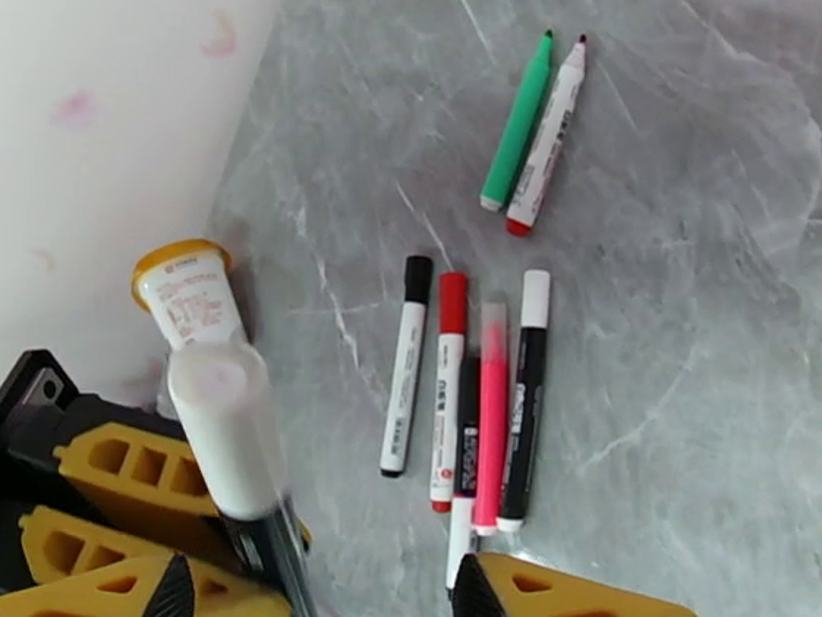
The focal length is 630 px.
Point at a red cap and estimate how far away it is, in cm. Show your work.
Position in the image: (452, 287)
Edge pixels: (453, 273), (453, 333)
Span in pixels = 333 - 273 = 60 px
True span: about 3.7 cm
Depth = focal length * true span / span in pixels = 630 * 3.7 / 60 = 38.9 cm
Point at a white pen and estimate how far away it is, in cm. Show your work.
Position in the image: (419, 268)
Edge pixels: (391, 477), (421, 256)
Span in pixels = sqrt((421 - 391)^2 + (477 - 256)^2) = 223 px
True span: about 14.4 cm
Depth = focal length * true span / span in pixels = 630 * 14.4 / 223 = 40.7 cm
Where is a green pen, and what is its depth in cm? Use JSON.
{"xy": [520, 123], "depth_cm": 35.4}
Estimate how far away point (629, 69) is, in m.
0.311
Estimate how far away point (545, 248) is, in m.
0.340
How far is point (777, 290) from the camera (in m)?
0.227
